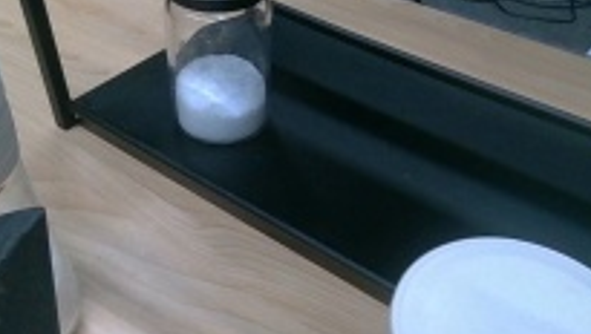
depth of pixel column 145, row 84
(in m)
0.402 meters
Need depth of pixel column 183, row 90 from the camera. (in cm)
34.6 centimeters
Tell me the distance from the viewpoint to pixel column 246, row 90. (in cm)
35.0 centimeters
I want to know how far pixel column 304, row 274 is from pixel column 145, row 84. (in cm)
18.3 centimeters
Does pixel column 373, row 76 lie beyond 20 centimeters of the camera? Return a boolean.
True
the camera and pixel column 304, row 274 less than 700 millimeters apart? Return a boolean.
True
